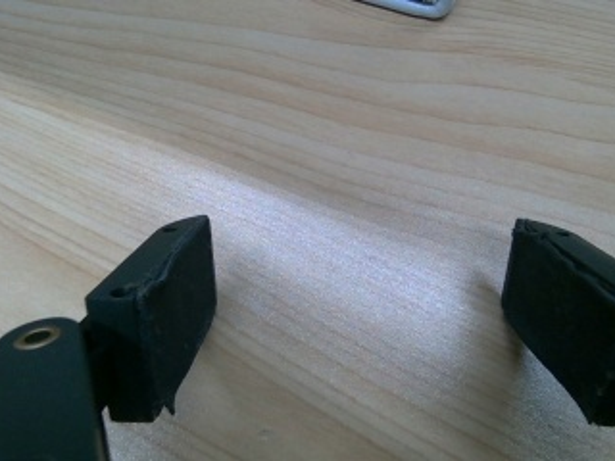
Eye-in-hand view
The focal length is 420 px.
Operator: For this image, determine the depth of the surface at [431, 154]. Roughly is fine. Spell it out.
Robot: Twelve centimetres.
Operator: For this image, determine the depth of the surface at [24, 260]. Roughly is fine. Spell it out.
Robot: Eleven centimetres.
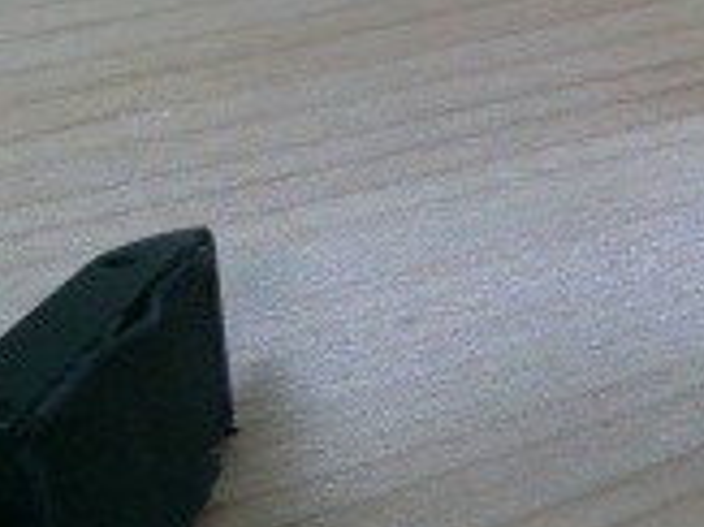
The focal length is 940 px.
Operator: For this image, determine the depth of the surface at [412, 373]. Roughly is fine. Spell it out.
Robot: Eleven centimetres.
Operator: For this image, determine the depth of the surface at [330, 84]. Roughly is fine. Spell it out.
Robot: Thirteen centimetres.
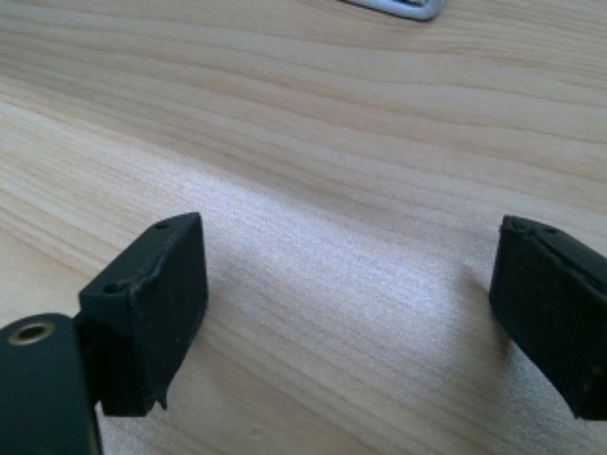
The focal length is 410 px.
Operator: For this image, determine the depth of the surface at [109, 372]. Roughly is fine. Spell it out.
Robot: Six centimetres.
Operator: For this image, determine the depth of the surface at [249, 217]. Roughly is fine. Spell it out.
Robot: Twelve centimetres.
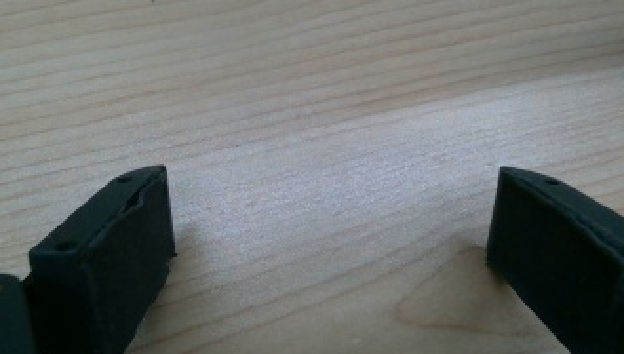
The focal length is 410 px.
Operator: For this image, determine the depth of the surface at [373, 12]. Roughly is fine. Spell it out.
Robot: Fourteen centimetres.
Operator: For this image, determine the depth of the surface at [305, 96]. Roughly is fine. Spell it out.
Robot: Thirteen centimetres.
